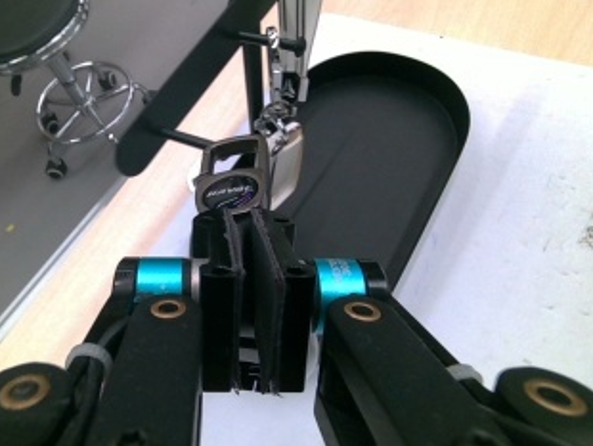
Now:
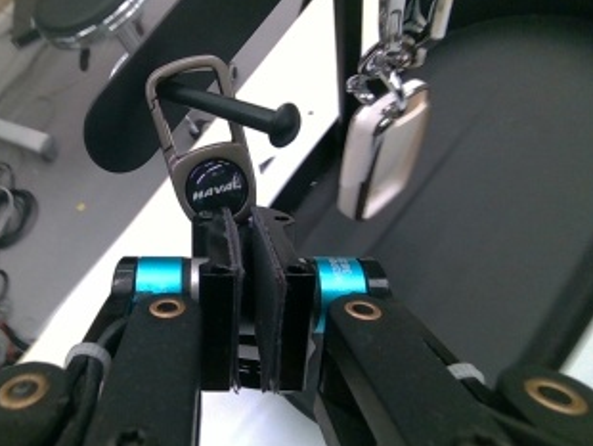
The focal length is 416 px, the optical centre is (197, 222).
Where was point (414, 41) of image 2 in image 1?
[289, 102]
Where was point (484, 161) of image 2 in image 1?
[347, 174]
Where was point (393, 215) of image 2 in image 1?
[290, 212]
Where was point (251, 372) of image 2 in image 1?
on the gripper
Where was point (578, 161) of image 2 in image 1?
[401, 174]
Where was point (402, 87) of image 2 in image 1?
[285, 127]
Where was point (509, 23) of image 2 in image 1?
[360, 81]
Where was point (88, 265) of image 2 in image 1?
[21, 286]
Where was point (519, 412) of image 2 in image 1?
on the gripper
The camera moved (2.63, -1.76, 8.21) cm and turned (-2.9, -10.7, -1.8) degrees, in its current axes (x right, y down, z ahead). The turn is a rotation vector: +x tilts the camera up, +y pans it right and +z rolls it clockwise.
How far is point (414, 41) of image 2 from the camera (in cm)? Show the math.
In image 1: (289, 102)
Lens distortion: small
Corrected for the turn = (289, 102) rotated by (2.9, 10.7, 1.8) degrees = (382, 75)
Disparity in y = 75 - 41 = 34 px
Pixels from centre = 75 - 222 = -147 px
Depth = (focal length * move down - pixels from centre * move ahead) / disparity = (416 * (-1.76) - (-147) * 8.21) / 34 = (-732.16 - (-1206.87)) / 34 = 474.71 / 34 = 14.0 cm
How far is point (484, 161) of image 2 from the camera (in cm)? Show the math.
In image 1: (347, 174)
Lens distortion: small
Corrected for the turn = (347, 174) rotated by (2.9, 10.7, 1.8) degrees = (446, 154)
Disparity in x = 446 - 484 = -38 px
Pixels from centre = 446 - 197 = 249 px
Depth = (focal length * move right - pixels from centre * move ahead) / disparity = (416 * 2.63 - 249 * 8.21) / (-38) = (1094.08 - 2044.29) / (-38) = -950.21 / (-38) = 25.0 cm
